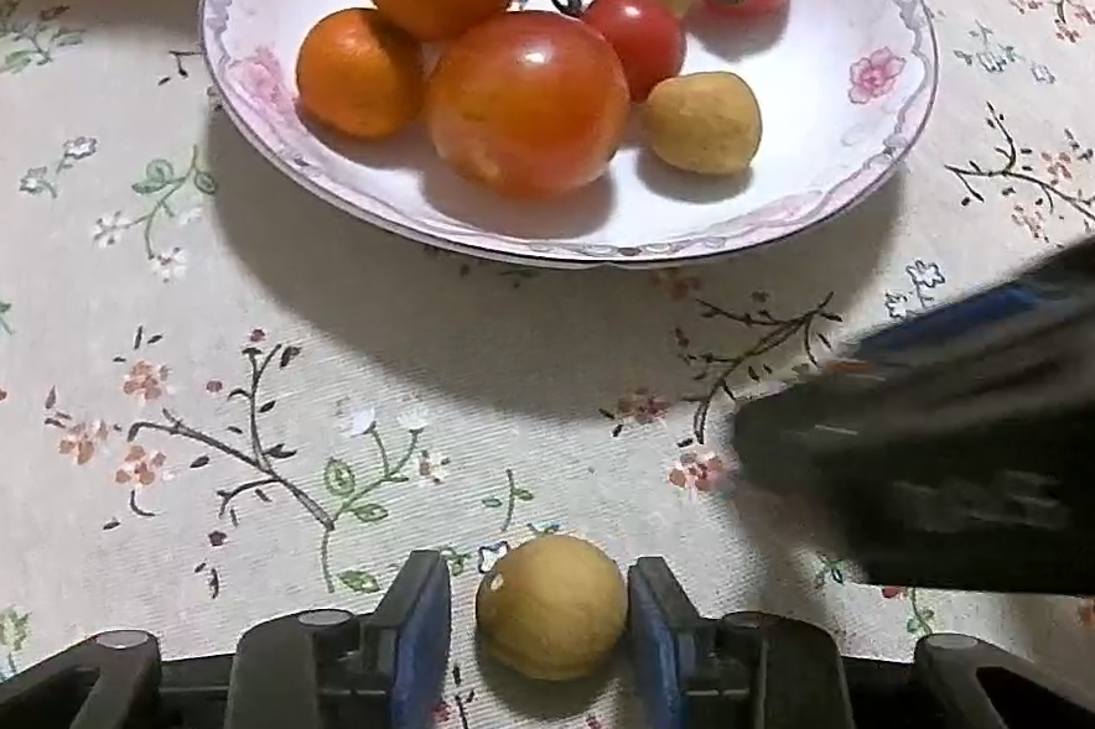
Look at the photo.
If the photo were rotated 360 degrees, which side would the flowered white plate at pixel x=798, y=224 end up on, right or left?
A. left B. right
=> B
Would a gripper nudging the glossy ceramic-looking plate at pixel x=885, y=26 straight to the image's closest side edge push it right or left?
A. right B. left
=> A
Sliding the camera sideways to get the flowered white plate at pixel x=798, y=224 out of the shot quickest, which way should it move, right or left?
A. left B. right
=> A
